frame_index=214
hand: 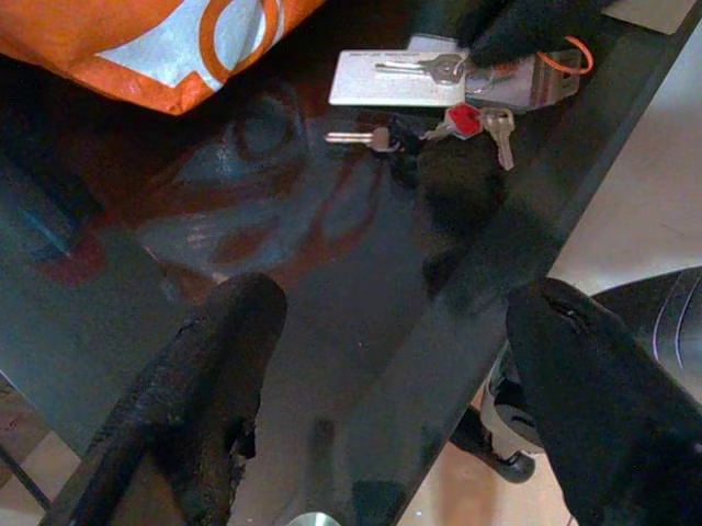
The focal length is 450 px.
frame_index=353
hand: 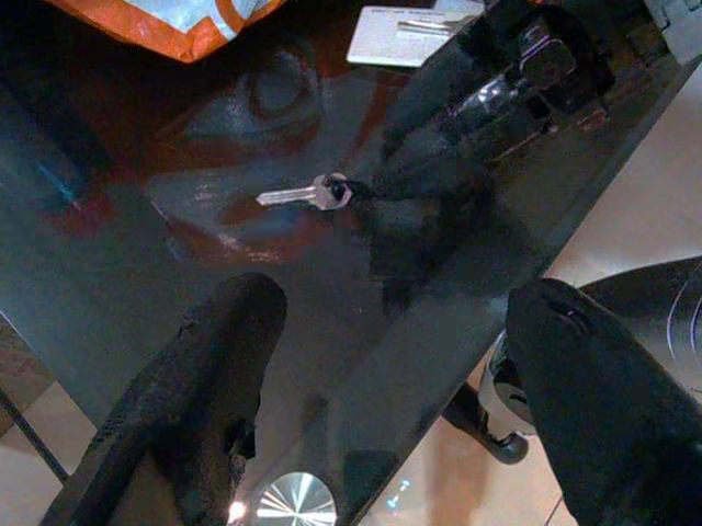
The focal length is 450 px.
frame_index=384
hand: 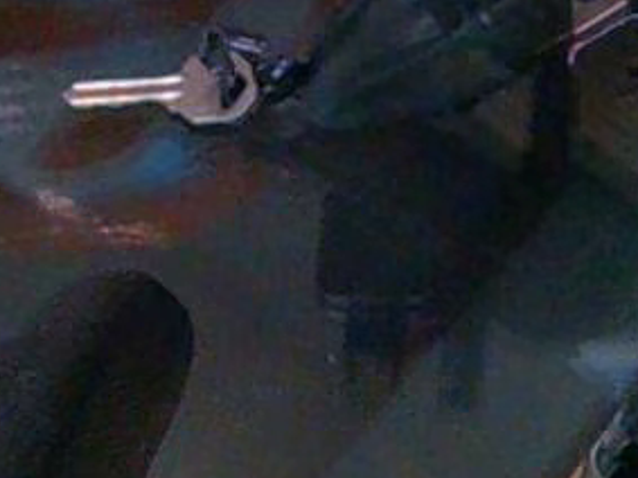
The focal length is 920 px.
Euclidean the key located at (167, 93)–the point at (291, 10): 39 millimetres
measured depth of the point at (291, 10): 235 millimetres
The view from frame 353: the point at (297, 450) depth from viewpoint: 183 millimetres
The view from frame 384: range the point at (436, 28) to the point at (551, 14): 22 millimetres
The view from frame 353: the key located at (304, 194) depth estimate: 221 millimetres
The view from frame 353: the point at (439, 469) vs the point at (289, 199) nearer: the point at (289, 199)
